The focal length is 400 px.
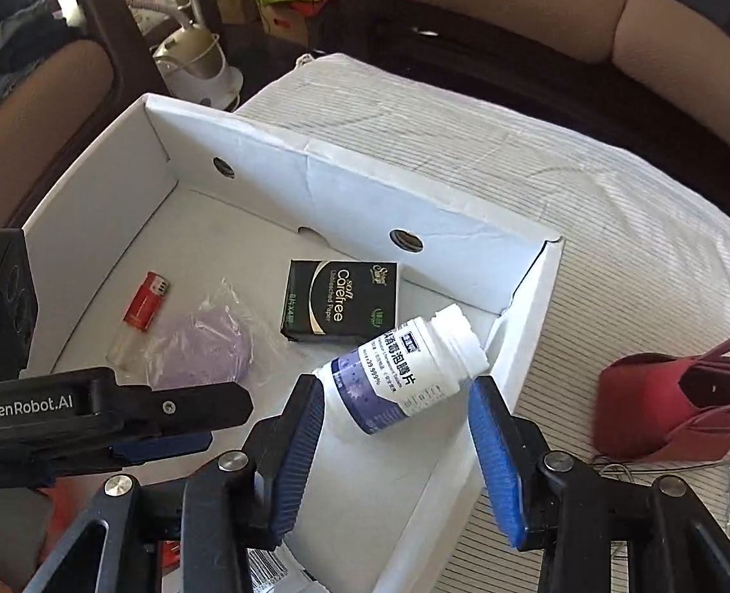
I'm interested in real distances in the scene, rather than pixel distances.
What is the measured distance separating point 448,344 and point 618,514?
15.4cm

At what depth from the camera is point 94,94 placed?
1.887ft

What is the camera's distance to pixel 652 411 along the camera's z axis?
17.5cm

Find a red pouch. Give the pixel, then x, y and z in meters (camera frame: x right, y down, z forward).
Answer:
(692, 392), at (0.178, 0.055, 0.159)

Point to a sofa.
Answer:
(720,29)

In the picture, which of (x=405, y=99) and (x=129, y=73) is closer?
(x=405, y=99)

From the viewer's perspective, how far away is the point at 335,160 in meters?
0.21

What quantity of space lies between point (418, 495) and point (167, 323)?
21.7cm

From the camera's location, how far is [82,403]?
10.6cm

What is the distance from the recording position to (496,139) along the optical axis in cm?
34.1

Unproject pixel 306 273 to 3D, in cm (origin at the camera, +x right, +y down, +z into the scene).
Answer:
(-3.9, -1.5, 26.1)

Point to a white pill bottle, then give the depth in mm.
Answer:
(404, 369), 211 mm

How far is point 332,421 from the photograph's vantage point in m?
0.25

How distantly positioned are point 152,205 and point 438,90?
0.31 meters

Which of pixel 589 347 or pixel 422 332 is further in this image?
pixel 589 347

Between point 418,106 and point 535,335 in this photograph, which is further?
point 418,106

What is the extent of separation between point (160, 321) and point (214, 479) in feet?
0.81

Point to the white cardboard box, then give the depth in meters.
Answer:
[333, 171], 0.212 meters

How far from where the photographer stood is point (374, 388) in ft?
0.68

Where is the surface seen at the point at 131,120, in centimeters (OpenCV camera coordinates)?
(-18.1, -13.1, 24.5)

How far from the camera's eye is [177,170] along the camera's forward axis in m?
0.31
